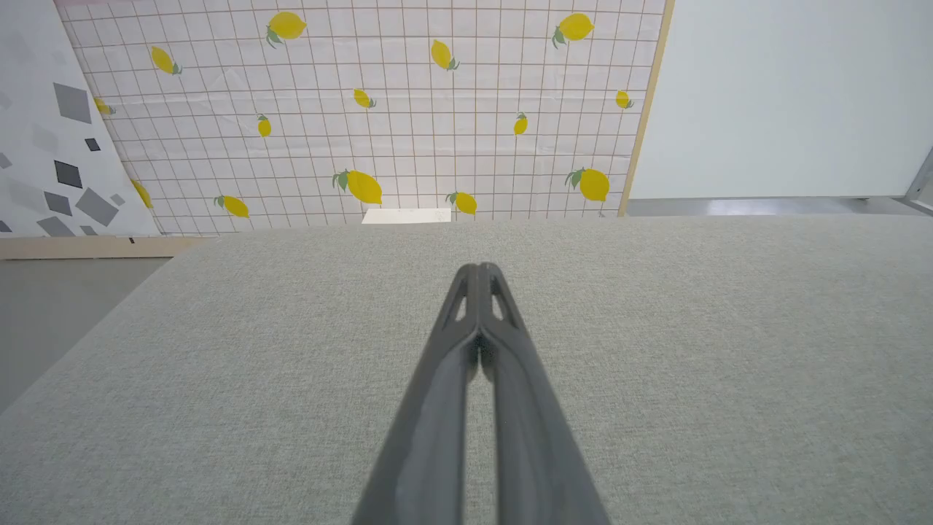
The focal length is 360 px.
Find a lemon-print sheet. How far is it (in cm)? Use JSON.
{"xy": [302, 111], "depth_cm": 77.1}
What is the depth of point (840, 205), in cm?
117.9
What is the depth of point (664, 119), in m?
0.950
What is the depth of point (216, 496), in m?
0.164
